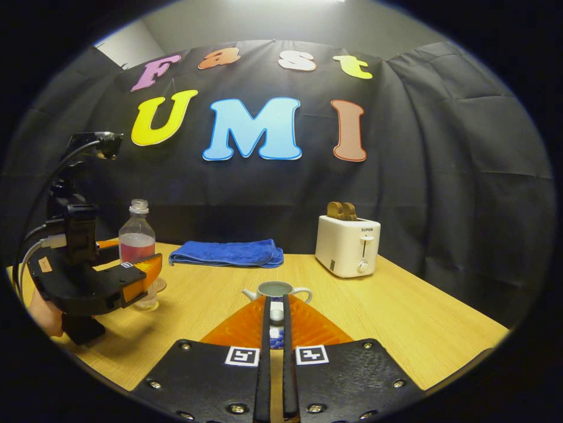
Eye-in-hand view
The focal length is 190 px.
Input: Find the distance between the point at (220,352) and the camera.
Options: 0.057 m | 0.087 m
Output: 0.057 m
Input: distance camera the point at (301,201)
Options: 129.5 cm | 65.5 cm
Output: 65.5 cm
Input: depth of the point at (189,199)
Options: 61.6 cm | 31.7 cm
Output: 61.6 cm
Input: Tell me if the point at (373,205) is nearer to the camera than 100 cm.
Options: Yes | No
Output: Yes
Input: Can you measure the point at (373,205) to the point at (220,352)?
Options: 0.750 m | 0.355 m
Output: 0.750 m
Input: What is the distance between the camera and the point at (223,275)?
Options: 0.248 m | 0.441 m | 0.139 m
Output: 0.441 m
